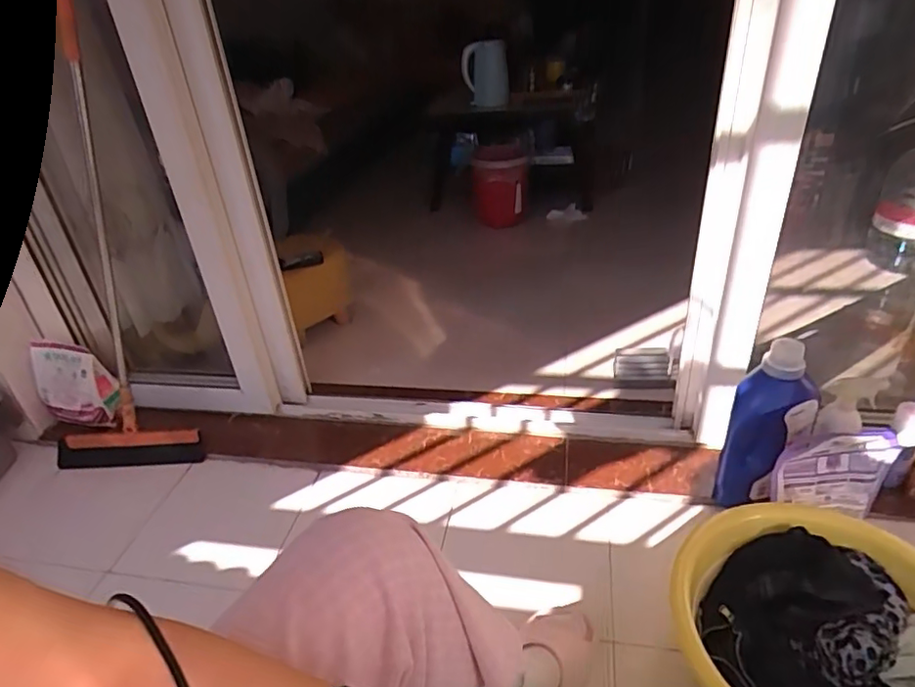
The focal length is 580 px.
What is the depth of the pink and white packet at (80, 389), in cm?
135.0
